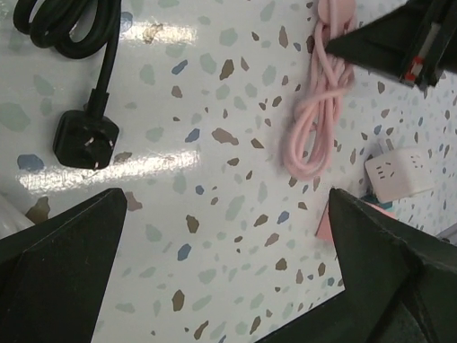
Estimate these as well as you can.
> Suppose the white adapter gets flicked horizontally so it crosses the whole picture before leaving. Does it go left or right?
Left.
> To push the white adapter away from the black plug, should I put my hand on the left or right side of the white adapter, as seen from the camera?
Left.
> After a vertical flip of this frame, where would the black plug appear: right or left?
Left.
